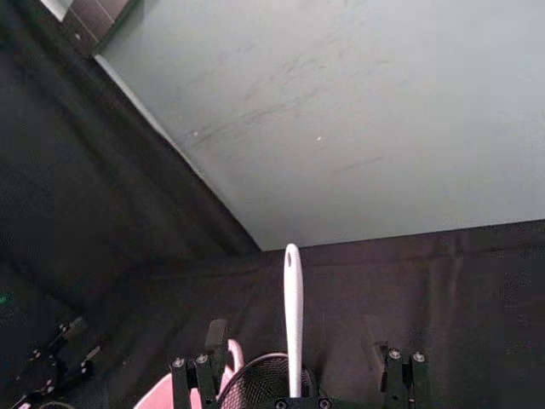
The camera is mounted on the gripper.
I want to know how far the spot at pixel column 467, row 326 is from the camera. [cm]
30.1
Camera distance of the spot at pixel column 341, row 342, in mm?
366
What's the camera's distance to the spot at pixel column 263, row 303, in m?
0.483
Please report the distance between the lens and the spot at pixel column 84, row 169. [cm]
86.2
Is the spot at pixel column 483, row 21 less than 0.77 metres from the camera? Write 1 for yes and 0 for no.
1
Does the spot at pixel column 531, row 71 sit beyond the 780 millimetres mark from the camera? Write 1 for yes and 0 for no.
0
